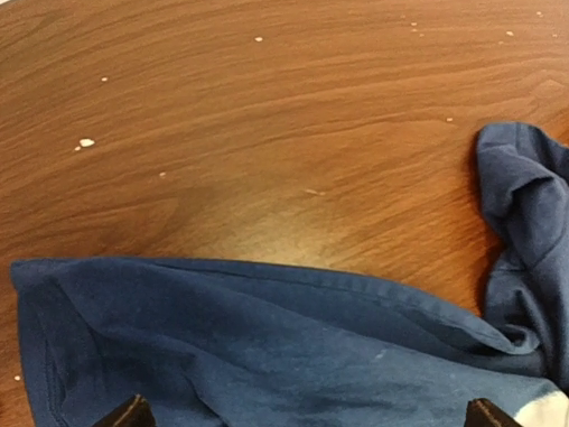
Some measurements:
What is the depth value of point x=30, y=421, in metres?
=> Close to 0.153 metres.
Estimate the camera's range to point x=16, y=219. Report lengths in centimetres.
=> 18.4 centimetres, roughly.
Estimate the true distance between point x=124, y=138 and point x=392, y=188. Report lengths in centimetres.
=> Just about 17.0 centimetres.
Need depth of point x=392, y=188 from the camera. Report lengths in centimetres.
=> Looks like 23.5 centimetres.
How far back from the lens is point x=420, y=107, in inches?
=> Depth: 10.3 inches.
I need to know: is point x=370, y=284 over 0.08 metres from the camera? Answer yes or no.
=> Yes
